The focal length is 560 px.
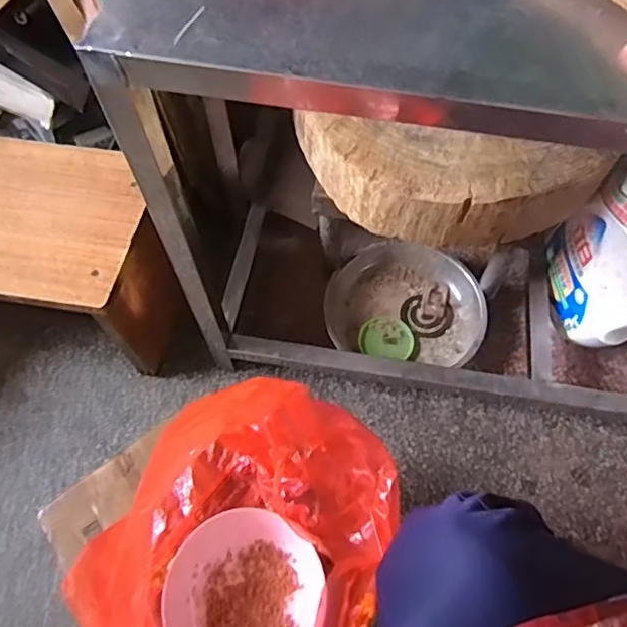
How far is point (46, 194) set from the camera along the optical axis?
62.0cm

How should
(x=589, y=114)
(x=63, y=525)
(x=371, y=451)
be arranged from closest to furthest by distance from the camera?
(x=589, y=114)
(x=371, y=451)
(x=63, y=525)

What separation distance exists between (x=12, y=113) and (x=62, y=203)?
0.507 feet

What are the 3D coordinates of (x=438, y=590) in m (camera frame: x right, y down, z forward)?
(0.067, 0.145, 0.310)

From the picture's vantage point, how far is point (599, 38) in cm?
31.7

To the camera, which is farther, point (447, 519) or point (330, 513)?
point (330, 513)

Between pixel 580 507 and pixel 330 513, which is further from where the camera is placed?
pixel 580 507

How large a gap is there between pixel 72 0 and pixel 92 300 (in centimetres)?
28.9

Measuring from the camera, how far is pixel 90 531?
0.497m

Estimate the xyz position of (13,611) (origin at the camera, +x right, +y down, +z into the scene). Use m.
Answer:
(-0.323, 0.318, 0.650)

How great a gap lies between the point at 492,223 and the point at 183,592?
16.63 inches

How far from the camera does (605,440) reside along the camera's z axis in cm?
71.2

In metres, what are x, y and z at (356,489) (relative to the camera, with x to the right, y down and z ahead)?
(0.033, 0.131, 0.437)

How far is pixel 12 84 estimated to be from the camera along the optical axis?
623 mm

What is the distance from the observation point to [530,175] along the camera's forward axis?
0.531m

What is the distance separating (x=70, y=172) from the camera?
0.635 m

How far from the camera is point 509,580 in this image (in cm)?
30.5

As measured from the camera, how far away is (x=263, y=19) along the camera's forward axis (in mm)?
319

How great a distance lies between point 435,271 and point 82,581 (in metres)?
0.578

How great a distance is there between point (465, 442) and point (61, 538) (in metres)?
0.458

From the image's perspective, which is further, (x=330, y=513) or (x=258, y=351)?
(x=258, y=351)

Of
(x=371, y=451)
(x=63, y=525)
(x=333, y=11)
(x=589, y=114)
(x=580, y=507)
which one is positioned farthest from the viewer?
(x=580, y=507)

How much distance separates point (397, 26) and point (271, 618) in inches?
16.77
